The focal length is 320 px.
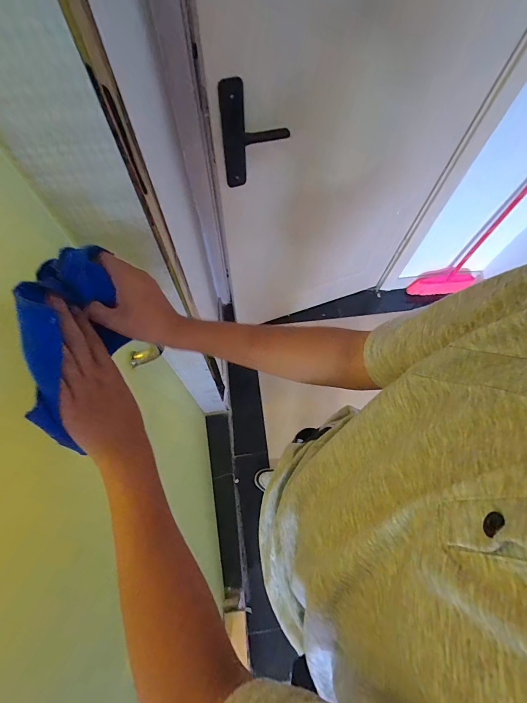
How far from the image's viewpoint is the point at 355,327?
5.356 ft

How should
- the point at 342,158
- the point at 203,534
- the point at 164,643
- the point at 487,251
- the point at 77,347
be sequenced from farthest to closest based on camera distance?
the point at 487,251, the point at 203,534, the point at 342,158, the point at 77,347, the point at 164,643

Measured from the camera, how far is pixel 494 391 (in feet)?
0.67

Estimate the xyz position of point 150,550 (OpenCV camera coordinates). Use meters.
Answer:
(-0.107, 0.188, 0.303)

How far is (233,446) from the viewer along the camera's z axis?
1358 mm

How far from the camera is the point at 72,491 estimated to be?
1.730ft

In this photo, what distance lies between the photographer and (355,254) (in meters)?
1.40

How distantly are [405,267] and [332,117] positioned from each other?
1131 millimetres

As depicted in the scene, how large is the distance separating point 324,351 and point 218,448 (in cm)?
105.0

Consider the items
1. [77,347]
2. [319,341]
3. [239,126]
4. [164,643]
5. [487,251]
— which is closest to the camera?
[164,643]

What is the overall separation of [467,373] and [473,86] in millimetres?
1087

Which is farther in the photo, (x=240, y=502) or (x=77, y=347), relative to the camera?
(x=240, y=502)

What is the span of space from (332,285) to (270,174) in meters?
0.75

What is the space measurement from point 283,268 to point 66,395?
1169 mm

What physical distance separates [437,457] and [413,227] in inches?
57.61

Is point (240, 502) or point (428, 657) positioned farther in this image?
point (240, 502)

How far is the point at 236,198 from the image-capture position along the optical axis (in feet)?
3.31

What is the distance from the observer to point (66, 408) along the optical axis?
0.31m

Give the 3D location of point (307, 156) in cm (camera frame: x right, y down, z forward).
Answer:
(11.4, -50.1, 82.2)

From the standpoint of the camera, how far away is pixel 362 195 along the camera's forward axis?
1.04 m

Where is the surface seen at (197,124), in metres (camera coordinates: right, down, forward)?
(-0.165, -0.566, 0.798)

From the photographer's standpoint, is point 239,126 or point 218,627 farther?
point 239,126

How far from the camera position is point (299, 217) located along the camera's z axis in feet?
3.65
